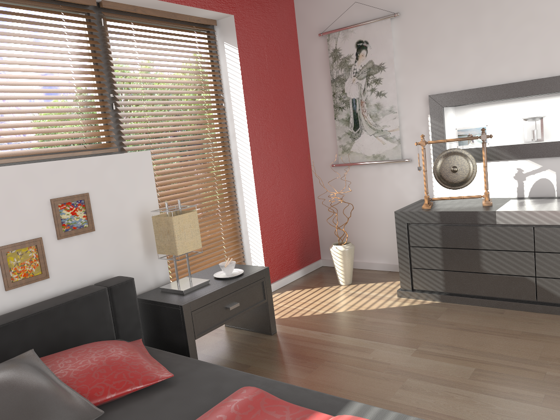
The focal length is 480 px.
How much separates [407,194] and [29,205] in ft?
8.76

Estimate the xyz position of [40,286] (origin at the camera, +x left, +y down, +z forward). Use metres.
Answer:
(1.13, 0.36, 2.29)

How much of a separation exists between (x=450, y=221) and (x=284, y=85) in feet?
5.81

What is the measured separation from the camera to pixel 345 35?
387cm

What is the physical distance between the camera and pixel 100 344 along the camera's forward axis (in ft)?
6.33

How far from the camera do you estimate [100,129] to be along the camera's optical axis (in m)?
2.84

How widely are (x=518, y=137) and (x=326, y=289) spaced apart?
179 cm

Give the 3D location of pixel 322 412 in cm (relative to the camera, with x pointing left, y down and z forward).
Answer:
(-13, 64, 154)

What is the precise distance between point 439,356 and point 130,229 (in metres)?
1.77

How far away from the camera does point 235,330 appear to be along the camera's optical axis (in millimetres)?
3122

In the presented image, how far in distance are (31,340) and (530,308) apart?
2667 mm

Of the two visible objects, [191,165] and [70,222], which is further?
[191,165]

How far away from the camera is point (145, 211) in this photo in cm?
277

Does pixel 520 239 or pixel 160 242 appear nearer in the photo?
pixel 160 242

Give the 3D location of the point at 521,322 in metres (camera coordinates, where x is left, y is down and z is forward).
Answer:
(-1.37, 0.64, 2.74)

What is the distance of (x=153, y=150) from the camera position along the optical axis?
3175 millimetres

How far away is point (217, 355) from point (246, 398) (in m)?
1.24

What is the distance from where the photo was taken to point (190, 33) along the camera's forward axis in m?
3.50

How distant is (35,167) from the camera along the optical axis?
89.6 inches

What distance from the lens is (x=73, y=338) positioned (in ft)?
7.28

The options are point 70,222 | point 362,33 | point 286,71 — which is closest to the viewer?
point 70,222

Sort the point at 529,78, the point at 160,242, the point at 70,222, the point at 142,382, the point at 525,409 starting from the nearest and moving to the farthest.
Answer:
1. the point at 142,382
2. the point at 525,409
3. the point at 70,222
4. the point at 160,242
5. the point at 529,78

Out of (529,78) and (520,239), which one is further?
(529,78)
